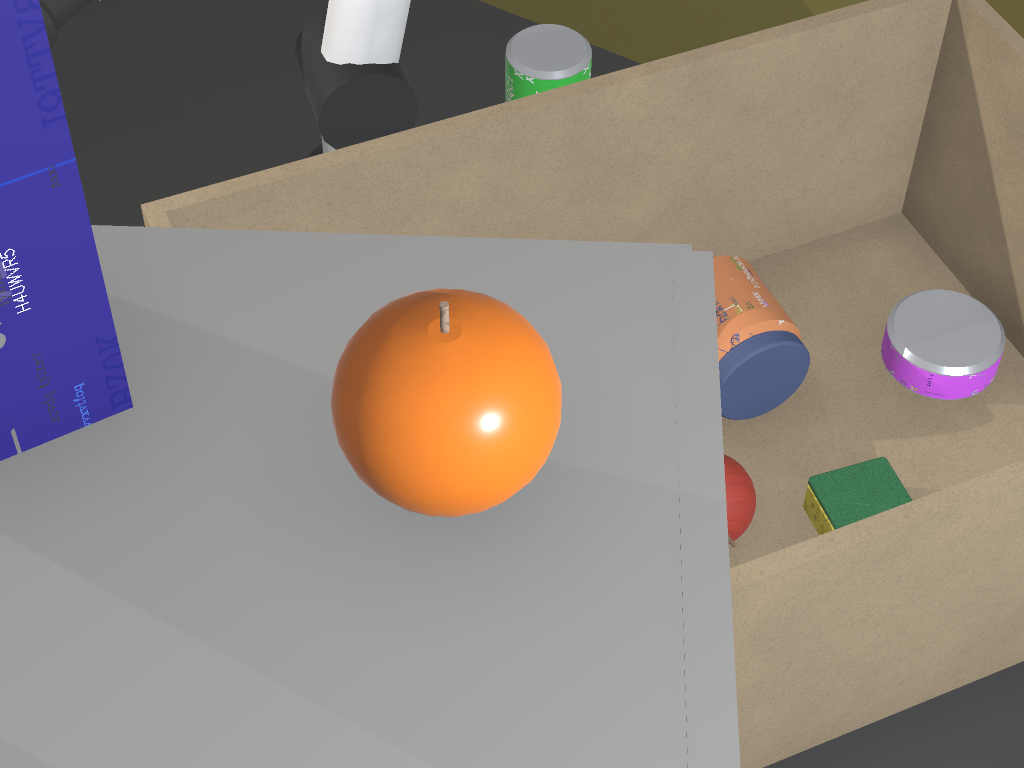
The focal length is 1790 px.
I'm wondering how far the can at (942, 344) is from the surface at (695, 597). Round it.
83 cm
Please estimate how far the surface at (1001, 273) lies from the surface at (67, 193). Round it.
97 cm
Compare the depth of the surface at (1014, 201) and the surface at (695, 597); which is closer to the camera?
the surface at (695, 597)
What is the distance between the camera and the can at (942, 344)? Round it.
128 cm
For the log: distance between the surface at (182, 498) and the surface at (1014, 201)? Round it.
89 cm
